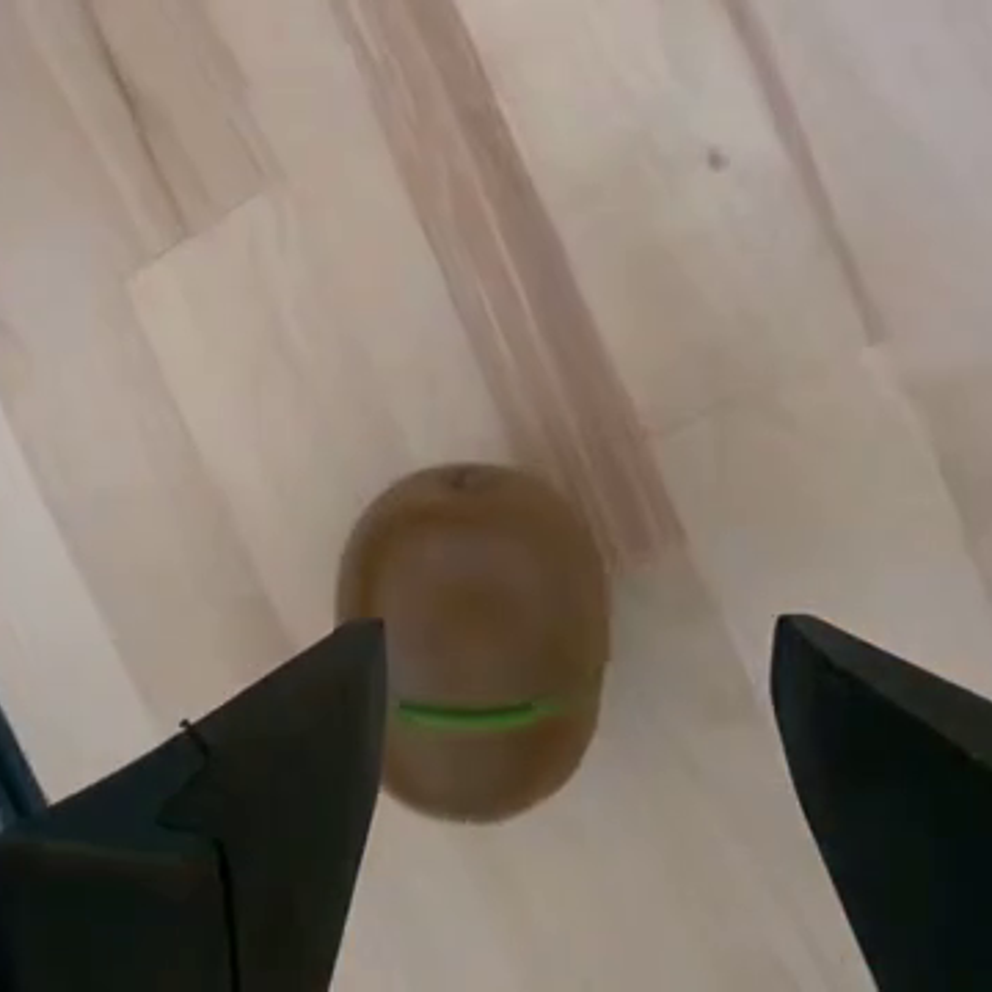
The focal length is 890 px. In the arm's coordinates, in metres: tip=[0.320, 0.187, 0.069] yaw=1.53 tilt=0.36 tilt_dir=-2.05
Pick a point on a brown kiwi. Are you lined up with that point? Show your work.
Brown kiwi: pixel (472, 563)
Spot straight below the gripper: (665, 520)
Offset right in the image ~ -0.026 m
Offset up in the image ~ -0.001 m
Image right, in the arm's axes = (cos(yaw), sin(yaw)) = (cos(1.53), sin(1.53)) = (0.041, 0.999)
Image up, in the arm's axes = (-sin(yaw), cos(yaw)) = (-0.999, 0.041)
Move = offset right * image right + offset up * image up = -0.026 * (0.041, 0.999) + (-0.001) * (-0.999, 0.041) = (0.000, -0.026) m
Goal = tip + move = (0.320, 0.187) + (0.000, -0.026) = (0.320, 0.161) m
Length of the move = sqrt(0.000**2 + (-0.026)**2) = 0.026 m
Lined up (within 0.02 m)? 0.026 >= 0.02, so no
